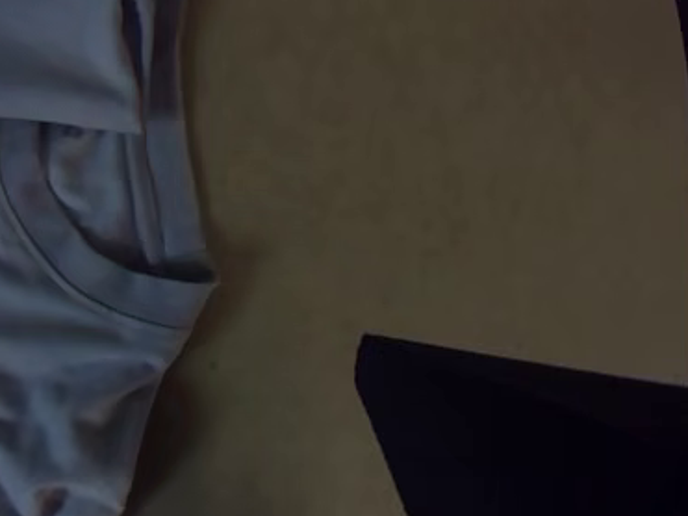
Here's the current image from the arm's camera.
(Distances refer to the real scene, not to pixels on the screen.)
**How distant is pixel (670, 69) from pixel (295, 396)? No need to be exact.**
About 28 centimetres, straight-line.

**Find the depth of the collar at (84, 266). No need to be exact.**
25 centimetres from the camera.

